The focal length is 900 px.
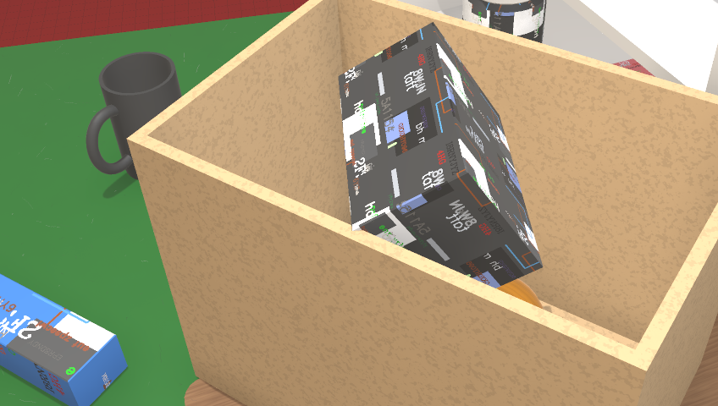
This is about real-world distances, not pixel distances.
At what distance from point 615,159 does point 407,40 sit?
6.17 inches

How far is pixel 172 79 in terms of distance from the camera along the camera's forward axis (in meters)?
0.766

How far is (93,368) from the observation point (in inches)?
24.70

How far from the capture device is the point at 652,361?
375mm

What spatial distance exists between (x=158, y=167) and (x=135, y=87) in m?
0.338

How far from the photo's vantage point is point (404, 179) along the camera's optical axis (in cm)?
43.8

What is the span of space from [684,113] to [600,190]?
8.7 centimetres

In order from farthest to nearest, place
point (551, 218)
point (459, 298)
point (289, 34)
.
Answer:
point (551, 218) → point (289, 34) → point (459, 298)

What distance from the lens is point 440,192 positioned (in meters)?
0.424

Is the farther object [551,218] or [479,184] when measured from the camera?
[551,218]

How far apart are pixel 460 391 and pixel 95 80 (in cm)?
62.1

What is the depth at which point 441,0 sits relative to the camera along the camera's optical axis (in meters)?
0.975

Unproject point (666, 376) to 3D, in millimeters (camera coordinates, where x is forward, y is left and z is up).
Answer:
(454, -155, -88)

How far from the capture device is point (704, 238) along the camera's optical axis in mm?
423

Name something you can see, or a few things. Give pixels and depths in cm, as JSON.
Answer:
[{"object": "box", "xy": [433, 162], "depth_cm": 43.3}]

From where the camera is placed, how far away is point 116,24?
2.421m

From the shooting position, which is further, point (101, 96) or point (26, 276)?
point (101, 96)

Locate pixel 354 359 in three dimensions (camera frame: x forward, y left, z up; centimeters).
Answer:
(50.3, 0.3, -8.7)
